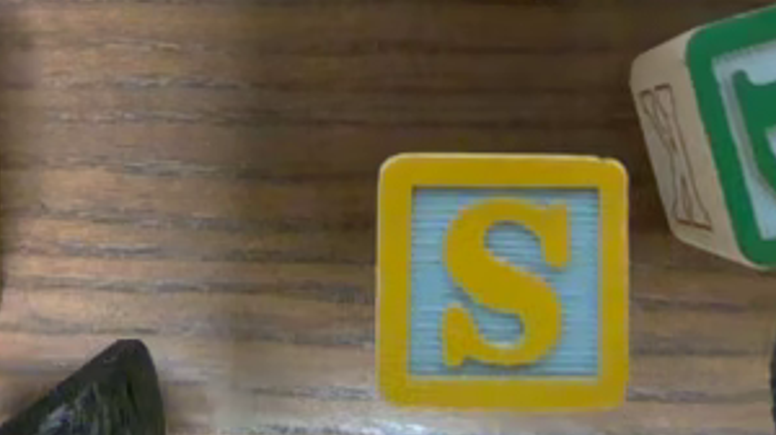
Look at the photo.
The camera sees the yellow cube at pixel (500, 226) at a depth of 10.0 centimetres.
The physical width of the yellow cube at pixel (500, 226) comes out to 2.9 centimetres.
